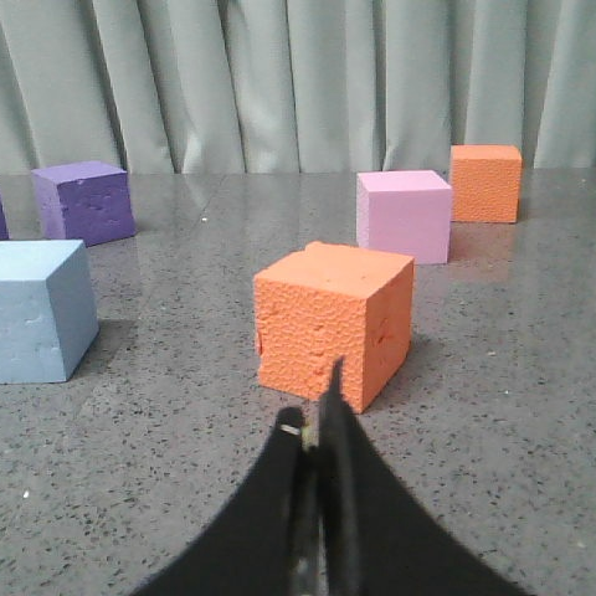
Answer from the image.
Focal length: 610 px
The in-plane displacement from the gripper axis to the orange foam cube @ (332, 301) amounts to 0.8cm right and 3.2cm down.
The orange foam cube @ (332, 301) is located 15.9cm from the end effector's fingertips.
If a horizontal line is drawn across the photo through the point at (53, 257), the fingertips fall below it.
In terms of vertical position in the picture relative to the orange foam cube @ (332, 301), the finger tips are further down.
